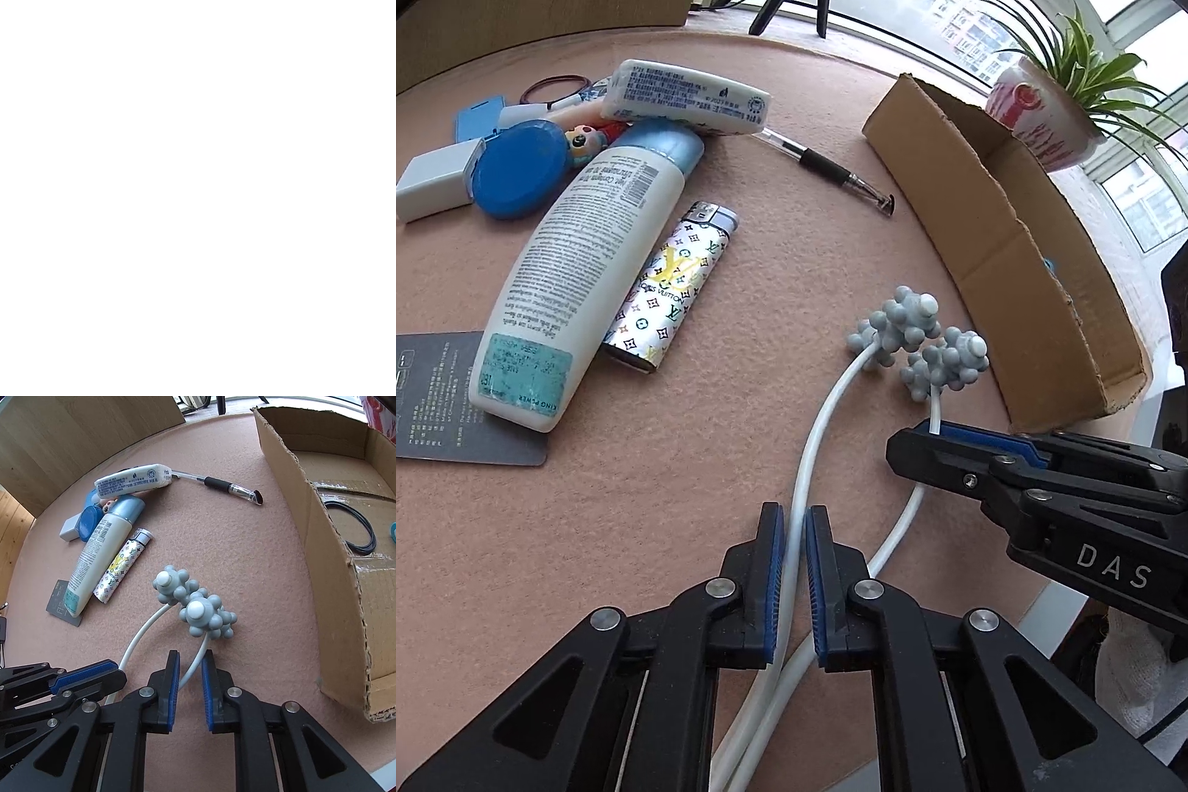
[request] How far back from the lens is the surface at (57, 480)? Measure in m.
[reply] Roughly 0.341 m.
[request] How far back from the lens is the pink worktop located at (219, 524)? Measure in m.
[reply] Roughly 0.157 m.
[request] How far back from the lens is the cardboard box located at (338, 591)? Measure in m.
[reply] Roughly 0.066 m.
